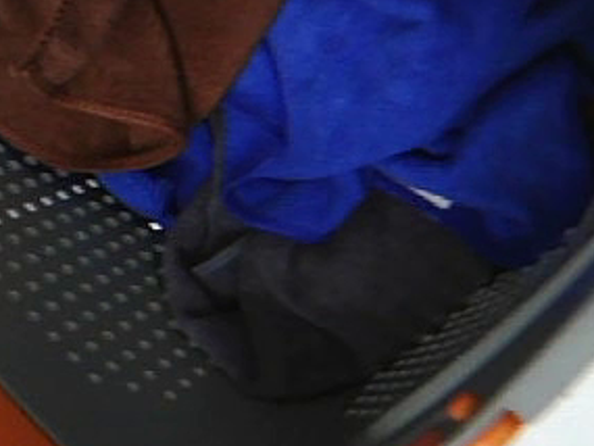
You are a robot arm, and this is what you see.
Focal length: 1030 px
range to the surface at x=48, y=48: 314 mm
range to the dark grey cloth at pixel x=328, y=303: 383 mm
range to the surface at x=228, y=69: 362 mm
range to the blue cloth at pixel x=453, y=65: 332 mm
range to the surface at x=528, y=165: 346 mm
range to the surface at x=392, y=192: 366 mm
